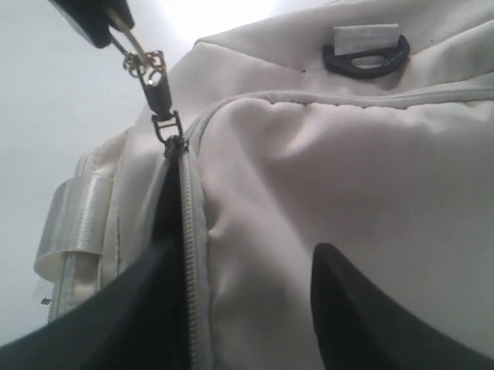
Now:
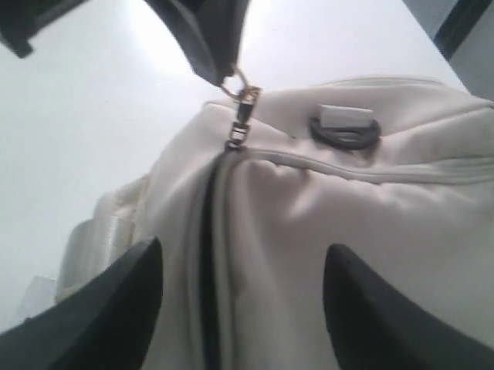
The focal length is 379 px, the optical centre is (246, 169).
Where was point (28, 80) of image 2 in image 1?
[30, 62]
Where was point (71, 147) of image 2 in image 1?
[77, 123]
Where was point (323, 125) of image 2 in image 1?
[337, 52]
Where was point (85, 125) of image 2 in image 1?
[90, 99]
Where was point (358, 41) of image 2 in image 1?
out of view
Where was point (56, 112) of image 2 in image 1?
[60, 90]
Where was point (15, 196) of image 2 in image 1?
[24, 179]
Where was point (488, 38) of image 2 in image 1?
out of view
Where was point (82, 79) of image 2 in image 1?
[84, 53]
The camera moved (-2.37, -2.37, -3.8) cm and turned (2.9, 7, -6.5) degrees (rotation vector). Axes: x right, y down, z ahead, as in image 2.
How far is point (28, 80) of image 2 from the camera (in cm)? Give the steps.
In image 1: (30, 62)
Lens distortion: small
Corrected for the turn = (30, 62) rotated by (-2.9, -7, 6.5) degrees = (-18, 47)
Disparity in x = -18 - 28 = -46 px
Pixels from centre = -18 - 246 = -264 px
Depth = (focal length * move right - pixels from centre * move ahead) / disparity = (379 * (-2.37) - (-264) * (-3.8)) / (-46) = (-898.23 - 1003.2) / (-46) = -1901.43 / (-46) = 41.3 cm
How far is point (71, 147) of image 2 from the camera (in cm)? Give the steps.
In image 1: (77, 123)
Lens distortion: small
Corrected for the turn = (77, 123) rotated by (-2.9, -7, 6.5) degrees = (25, 117)
Disparity in x = 25 - 71 = -46 px
Pixels from centre = 25 - 246 = -221 px
Depth = (focal length * move right - pixels from centre * move ahead) / disparity = (379 * (-2.37) - (-221) * (-3.8)) / (-46) = (-898.23 - 839.8) / (-46) = -1738.03 / (-46) = 37.8 cm
